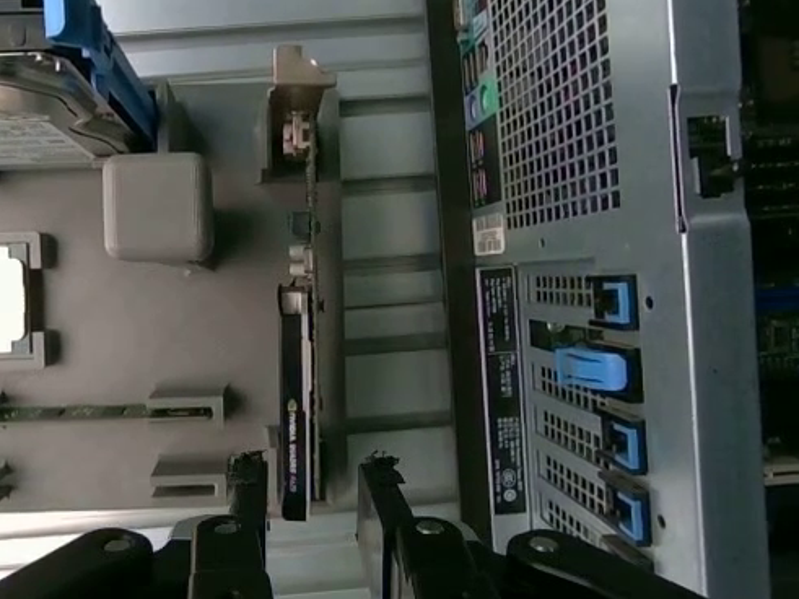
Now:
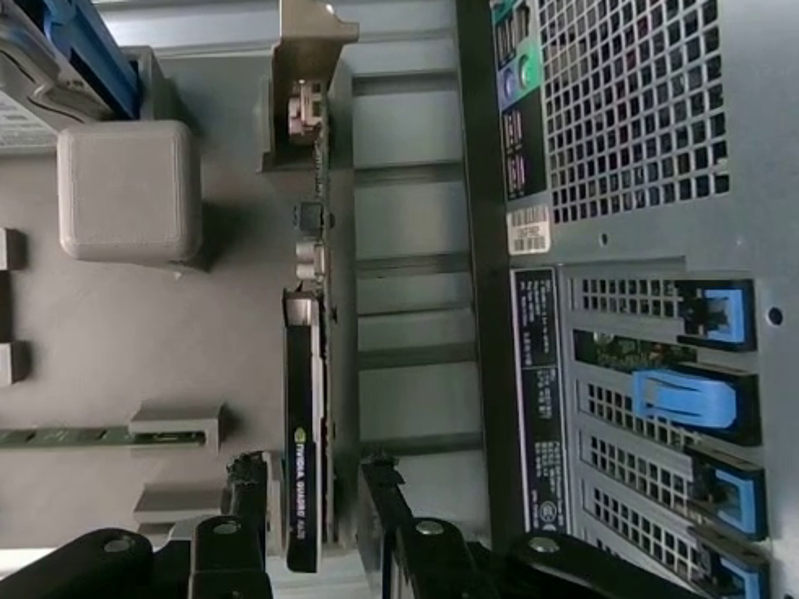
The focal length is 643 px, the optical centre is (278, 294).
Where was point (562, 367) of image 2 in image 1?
[520, 352]
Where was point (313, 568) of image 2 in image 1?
[303, 517]
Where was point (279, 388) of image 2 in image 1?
[275, 371]
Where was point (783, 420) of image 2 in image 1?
[654, 382]
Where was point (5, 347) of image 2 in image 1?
[39, 335]
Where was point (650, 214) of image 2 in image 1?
[572, 223]
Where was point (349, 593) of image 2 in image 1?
[337, 551]
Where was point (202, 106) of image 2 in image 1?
[208, 125]
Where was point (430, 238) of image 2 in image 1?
[408, 241]
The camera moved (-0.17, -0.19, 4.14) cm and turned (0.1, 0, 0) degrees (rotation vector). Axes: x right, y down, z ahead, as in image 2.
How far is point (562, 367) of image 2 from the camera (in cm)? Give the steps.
Match in image 1: (520, 352)
Lens distortion: small
With the camera's turn undone = (520, 352) rotated by (-0.1, 0, 0) degrees = (520, 353)
Parallax in x = 520 - 562 = -42 px
Pixels from centre = 520 - 278 = 242 px
Depth = (focal length · move right - pixels from centre · move ahead) / parallax = (643 · (-0.17) - 242 · 4.14) / (-42) = (-109.31 - 1001.88) / (-42) = -1111.19 / (-42) = 26.5 cm
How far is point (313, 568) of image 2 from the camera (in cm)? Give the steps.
Match in image 1: (303, 517)
Lens distortion: small
With the camera's turn undone = (303, 517) rotated by (-0.1, 0, 0) degrees = (303, 518)
Parallax in y = 518 - 568 = -50 px
Pixels from centre = 518 - 294 = 224 px
Depth = (focal length · move down - pixels from centre · move ahead) / parallax = (643 · (-0.19) - 224 · 4.14) / (-50) = (-122.17 - 927.36) / (-50) = -1049.53 / (-50) = 21.0 cm
